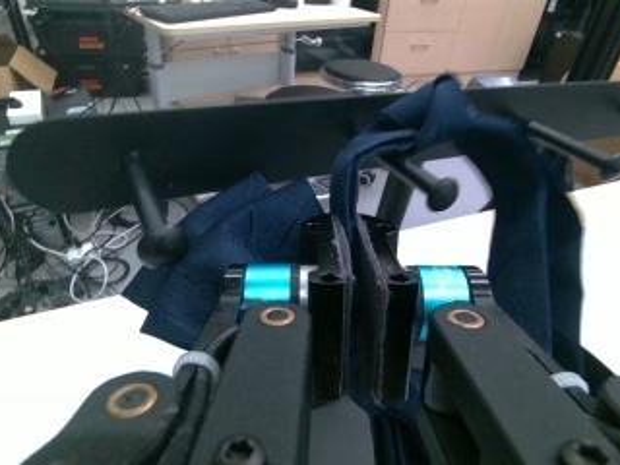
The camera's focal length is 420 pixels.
What is the depth value of the spot at (185, 78) in cm? 162
How far off is the spot at (531, 31) from the spot at (340, 62) in cm? 222
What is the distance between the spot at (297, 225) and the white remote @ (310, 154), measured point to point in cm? Not in view.
quick q: the dark blue cloth @ (529, 223) under 5.5 cm from the cam? Write 1 for yes and 0 for no. 0
Give the pixel coordinates of the black rack. (214, 146)
